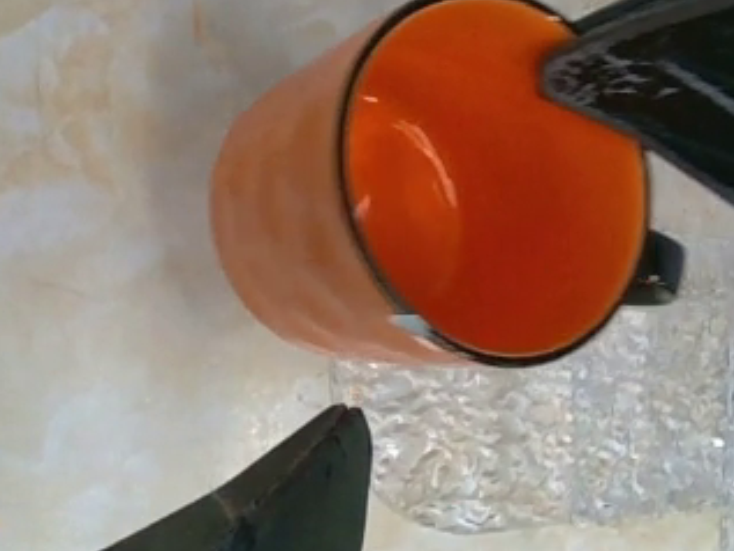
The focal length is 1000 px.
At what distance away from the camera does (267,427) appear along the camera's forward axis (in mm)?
329

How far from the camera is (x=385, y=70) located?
0.258 metres

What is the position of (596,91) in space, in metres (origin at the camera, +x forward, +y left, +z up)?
(0.242, -0.057, 0.045)

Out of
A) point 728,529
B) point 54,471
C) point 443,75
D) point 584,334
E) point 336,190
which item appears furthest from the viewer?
point 728,529

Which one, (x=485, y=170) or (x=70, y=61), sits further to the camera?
(x=70, y=61)

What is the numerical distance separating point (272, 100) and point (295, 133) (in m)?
0.028

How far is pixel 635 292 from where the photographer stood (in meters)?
0.271

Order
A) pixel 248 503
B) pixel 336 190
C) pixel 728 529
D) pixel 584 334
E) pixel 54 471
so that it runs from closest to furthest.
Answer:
pixel 248 503 → pixel 336 190 → pixel 584 334 → pixel 54 471 → pixel 728 529

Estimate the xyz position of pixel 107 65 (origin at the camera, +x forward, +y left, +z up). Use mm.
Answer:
(311, 74, 61)

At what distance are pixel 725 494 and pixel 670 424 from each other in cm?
4.9

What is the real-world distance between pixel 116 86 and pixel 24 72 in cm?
2.5

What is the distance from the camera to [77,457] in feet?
0.990

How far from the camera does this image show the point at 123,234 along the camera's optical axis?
31.1 centimetres

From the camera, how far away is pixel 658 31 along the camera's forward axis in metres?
0.218

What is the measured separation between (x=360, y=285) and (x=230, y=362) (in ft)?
0.392

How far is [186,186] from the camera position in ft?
1.051

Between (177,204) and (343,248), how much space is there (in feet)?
0.391

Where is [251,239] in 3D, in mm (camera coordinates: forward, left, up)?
(257, 27, 9)

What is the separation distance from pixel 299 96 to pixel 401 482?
165mm

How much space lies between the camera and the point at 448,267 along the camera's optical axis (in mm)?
279

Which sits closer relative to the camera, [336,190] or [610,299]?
[336,190]

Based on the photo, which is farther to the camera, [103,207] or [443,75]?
[103,207]

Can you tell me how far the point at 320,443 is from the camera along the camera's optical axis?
4.90 inches
